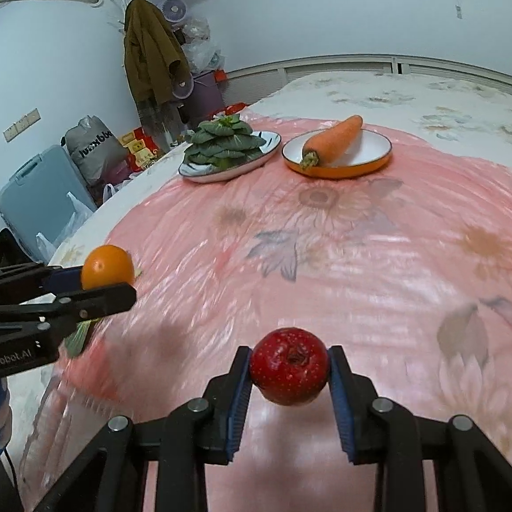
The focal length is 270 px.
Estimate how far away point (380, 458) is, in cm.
6.4
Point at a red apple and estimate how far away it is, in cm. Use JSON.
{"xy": [289, 366], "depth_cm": 9.7}
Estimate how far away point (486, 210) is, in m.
0.250
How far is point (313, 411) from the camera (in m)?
0.160
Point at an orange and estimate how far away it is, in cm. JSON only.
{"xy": [107, 266], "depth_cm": 14.4}
